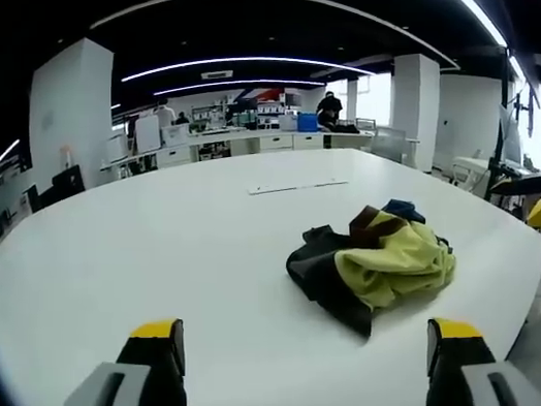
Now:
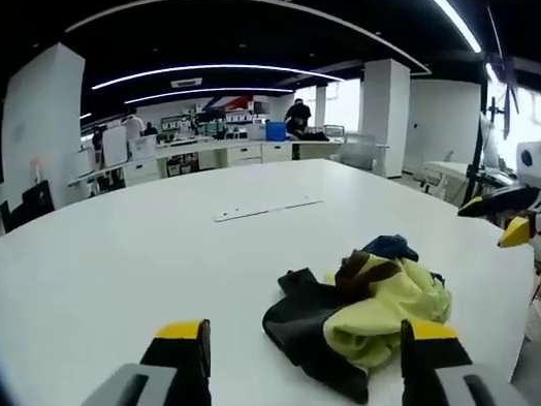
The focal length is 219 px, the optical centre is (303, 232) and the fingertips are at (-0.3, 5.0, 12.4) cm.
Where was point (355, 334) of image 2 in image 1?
[363, 267]
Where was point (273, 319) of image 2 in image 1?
[296, 259]
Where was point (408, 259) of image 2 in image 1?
[416, 222]
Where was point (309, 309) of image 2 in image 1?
[326, 251]
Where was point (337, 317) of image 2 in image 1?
[348, 251]
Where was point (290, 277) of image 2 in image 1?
[313, 232]
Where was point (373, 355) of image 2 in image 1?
[378, 293]
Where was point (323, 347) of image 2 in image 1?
[334, 277]
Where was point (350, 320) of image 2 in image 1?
[359, 253]
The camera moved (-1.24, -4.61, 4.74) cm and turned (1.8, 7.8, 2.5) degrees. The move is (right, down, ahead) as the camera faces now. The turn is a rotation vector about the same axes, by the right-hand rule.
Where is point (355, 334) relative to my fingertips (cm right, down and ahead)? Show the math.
Same point in image 1: (363, 267)
Lens distortion: too large to triangulate
Depth ≈ 15.9 cm
Right of the camera ≈ 4.2 cm
Down from the camera ≈ 8.2 cm
From the fingertips = (right, down, depth) − fingertips = (4.2, 8.2, 15.9) − (-0.3, 5.0, 12.4) = (4.5, 3.2, 3.5) cm
Between the fingers? no
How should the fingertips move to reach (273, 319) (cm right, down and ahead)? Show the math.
Same point in image 1: (296, 259)
Lens distortion: too large to triangulate
Depth ≈ 21.2 cm
Right of the camera ≈ -3.0 cm
Down from the camera ≈ 9.0 cm
From the fingertips = (right, down, depth) − fingertips = (-3.0, 9.0, 21.2) − (-0.3, 5.0, 12.4) = (-2.7, 4.0, 8.8) cm
Between the fingers? no
